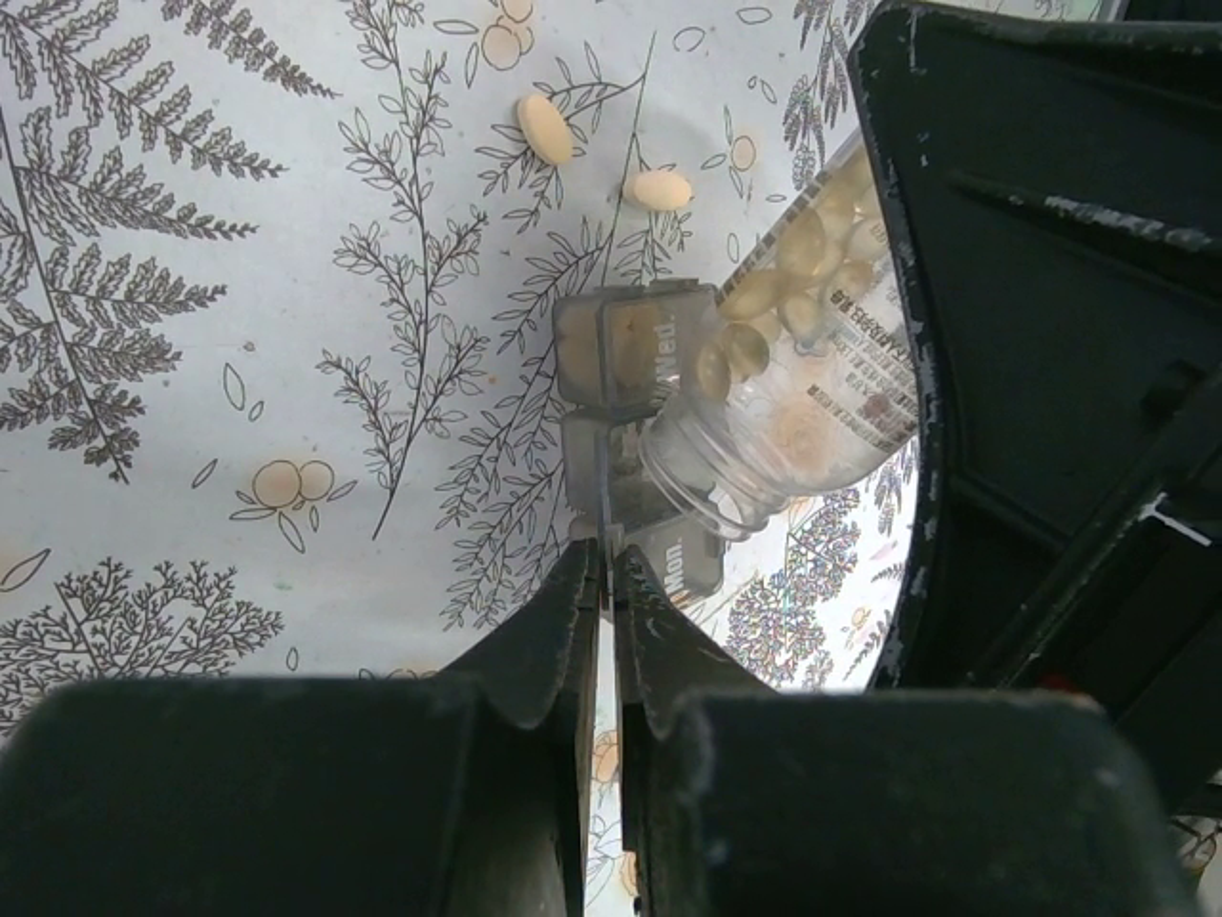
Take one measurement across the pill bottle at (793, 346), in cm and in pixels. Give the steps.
Real size ≈ 4.9 cm
Edges: (724, 286), (903, 441)
Apparent size = sqrt((903 - 724)^2 + (441 - 286)^2) = 237 px
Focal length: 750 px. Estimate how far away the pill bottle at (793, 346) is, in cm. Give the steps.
Distance = focal length * real size / apparent size = 750 * 4.9 / 237 = 15.5 cm
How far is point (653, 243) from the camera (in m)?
0.198
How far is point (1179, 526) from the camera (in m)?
0.083
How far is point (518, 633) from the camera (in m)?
0.096
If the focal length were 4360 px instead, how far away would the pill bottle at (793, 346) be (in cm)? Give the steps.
Distance = focal length * real size / apparent size = 4360 * 4.9 / 237 = 90.1 cm
